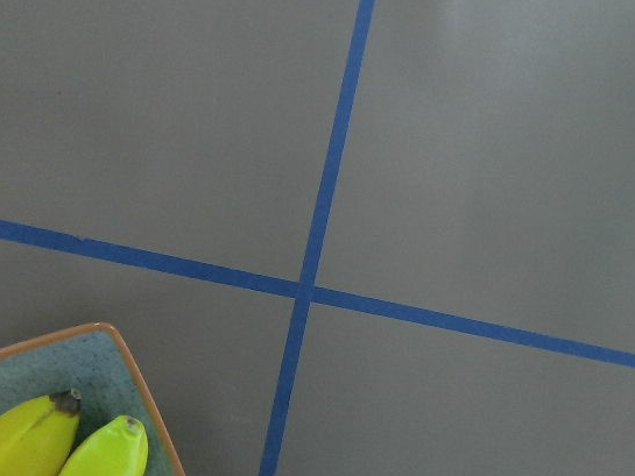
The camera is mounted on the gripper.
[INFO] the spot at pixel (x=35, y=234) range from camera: 31 centimetres
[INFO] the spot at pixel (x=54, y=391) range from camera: 26 centimetres
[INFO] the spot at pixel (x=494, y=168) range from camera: 38 centimetres
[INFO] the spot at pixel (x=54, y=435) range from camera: 24 centimetres
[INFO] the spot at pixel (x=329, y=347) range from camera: 34 centimetres
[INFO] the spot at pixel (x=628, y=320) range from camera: 40 centimetres
